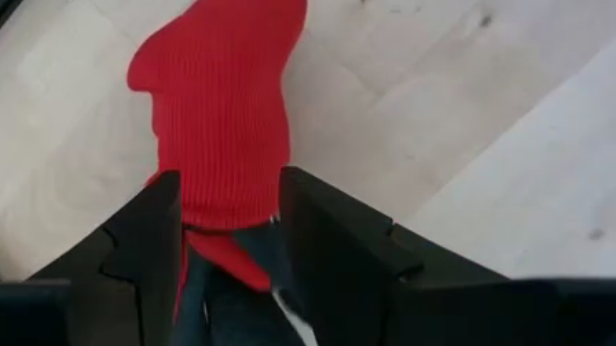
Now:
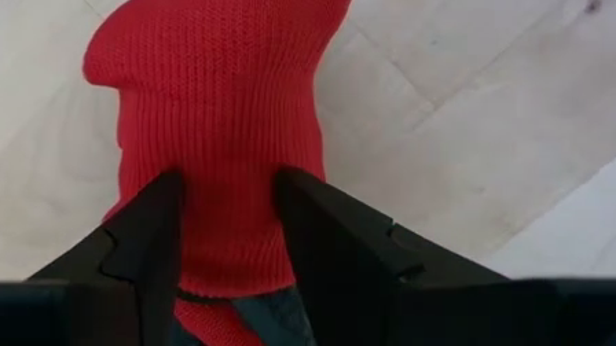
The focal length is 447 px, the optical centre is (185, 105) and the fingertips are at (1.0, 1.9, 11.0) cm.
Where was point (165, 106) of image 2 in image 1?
[181, 102]
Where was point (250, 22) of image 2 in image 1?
[235, 51]
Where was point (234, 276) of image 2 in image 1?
[230, 214]
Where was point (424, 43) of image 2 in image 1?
[367, 50]
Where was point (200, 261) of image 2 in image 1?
[206, 202]
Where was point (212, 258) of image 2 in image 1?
[214, 200]
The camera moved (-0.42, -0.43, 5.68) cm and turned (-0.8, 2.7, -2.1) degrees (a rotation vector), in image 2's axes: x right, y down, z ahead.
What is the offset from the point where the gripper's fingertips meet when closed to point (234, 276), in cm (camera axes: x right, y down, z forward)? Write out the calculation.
Same point in image 1: (230, 214)
Lens distortion: small
Without the rotation = (230, 214) rotated by (0.8, -2.7, 2.1) degrees = (205, 208)
Parallax in y = 208 − 276 = -68 px
Pixels from centre = 208 − 105 = 103 px
Depth = (focal length × move down − pixels from centre × move ahead) ÷ parallax = (447 × (-0.43) − 103 × 5.68) ÷ (-68) = (-192.21 − 585.04) ÷ (-68) = -777.25 ÷ (-68) = 11.4 cm
Right of the camera = (x − centre x) × depth ÷ focal length = (234 − 185) × 11.4 ÷ 447 = 1.2 cm
Down from the camera = (y − centre y) × depth ÷ focal length = (276 − 105) × 11.4 ÷ 447 = 4.4 cm
Offset = (right, down, depth) − fingertips = (1.2, 4.4, 11.4) − (1.0, 1.9, 11.0) = (0.2, 2.5, 0.4) cm
Would the fingertips close on that exact spot? no
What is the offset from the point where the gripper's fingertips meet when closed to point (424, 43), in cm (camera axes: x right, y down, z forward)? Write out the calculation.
Same point in image 1: (367, 50)
Lens distortion: small
Without the rotation = (367, 50) rotated by (0.8, -2.7, 2.1) degrees = (345, 51)
Parallax in x = 345 − 424 = -79 px
Pixels from centre = 345 − 185 = 160 px
Depth = (focal length × move right − pixels from centre × move ahead) ÷ parallax = (447 × (-0.42) − 160 × 5.68) ÷ (-79) = (-187.74 − 908.8) ÷ (-79) = -1096.54 ÷ (-79) = 13.9 cm
Right of the camera = (x − centre x) × depth ÷ focal length = (424 − 185) × 13.9 ÷ 447 = 7.4 cm
Down from the camera = (y − centre y) × depth ÷ focal length = (43 − 105) × 13.9 ÷ 447 = -1.9 cm
Offset = (right, down, depth) − fingertips = (7.4, -1.9, 13.9) − (1.0, 1.9, 11.0) = (6.4, -3.8, 2.9) cm
Would the fingertips close on that exact spot? no
